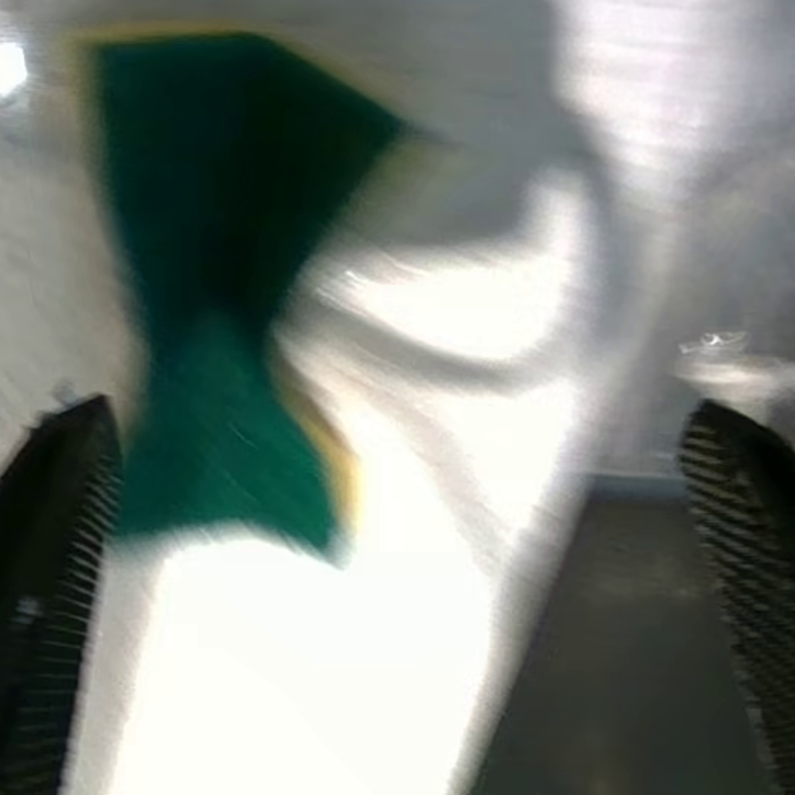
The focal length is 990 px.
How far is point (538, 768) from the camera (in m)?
0.34
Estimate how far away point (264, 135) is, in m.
0.15
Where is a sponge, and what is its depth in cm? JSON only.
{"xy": [240, 138], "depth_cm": 15.2}
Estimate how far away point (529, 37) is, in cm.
15.7
